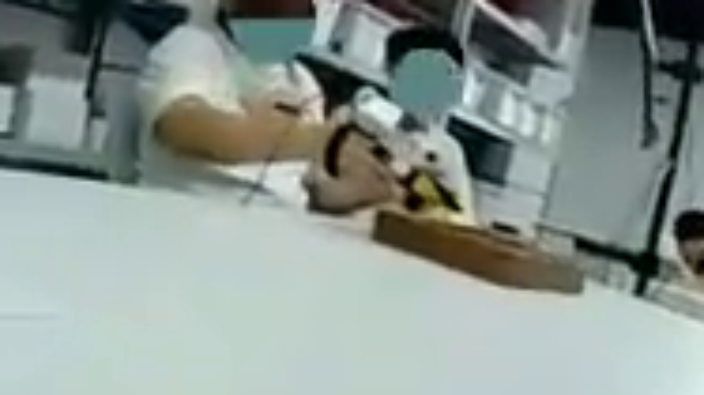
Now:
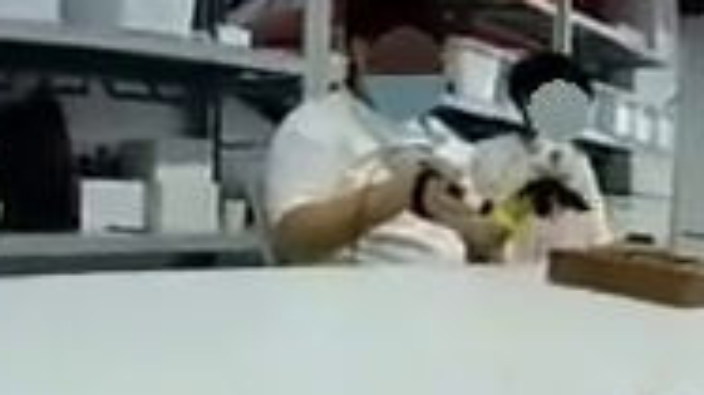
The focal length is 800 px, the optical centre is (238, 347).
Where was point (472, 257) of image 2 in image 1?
[315, 208]
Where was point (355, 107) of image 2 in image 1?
[224, 43]
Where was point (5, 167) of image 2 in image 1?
out of view
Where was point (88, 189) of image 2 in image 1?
out of view
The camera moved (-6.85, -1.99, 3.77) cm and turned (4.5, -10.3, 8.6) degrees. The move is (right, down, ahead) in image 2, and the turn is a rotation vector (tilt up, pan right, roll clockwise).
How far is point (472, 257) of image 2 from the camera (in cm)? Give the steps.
In image 1: (315, 208)
Lens distortion: too large to triangulate
Depth ≈ 149.1 cm
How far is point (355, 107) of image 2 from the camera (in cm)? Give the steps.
In image 1: (224, 43)
Lens distortion: too large to triangulate
Depth ≈ 161.7 cm
